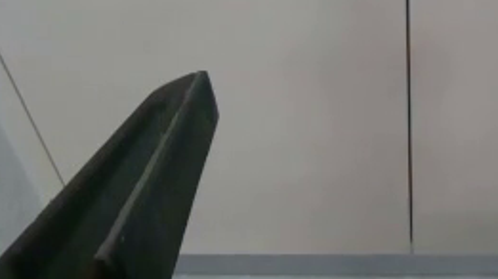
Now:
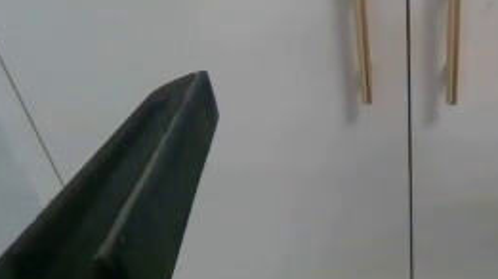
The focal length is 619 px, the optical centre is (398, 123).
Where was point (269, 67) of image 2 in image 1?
out of view
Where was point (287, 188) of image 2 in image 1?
[261, 44]
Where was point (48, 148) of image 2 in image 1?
out of view
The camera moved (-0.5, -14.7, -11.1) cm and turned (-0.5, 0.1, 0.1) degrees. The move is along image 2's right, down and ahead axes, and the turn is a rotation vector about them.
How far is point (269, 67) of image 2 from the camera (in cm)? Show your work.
Same point in image 1: out of view, so can't triangulate
Depth ≈ 57.7 cm
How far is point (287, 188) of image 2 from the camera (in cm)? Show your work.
Same point in image 1: (261, 44)
Lens distortion: small
Without the rotation = (261, 44) rotated by (0.5, -0.1, -0.1) degrees = (260, 39)
Parallax in y = 39 - 188 = -149 px
Pixels from centre = 39 - 123 = -84 px
Depth = (focal length · move down - pixels from centre · move ahead) / parallax = (619 · (-14.7) - (-84) · (-11.1)) / (-149) = (-9099.3 - 932.4) / (-149) = -10031.7 / (-149) = 67.3 cm
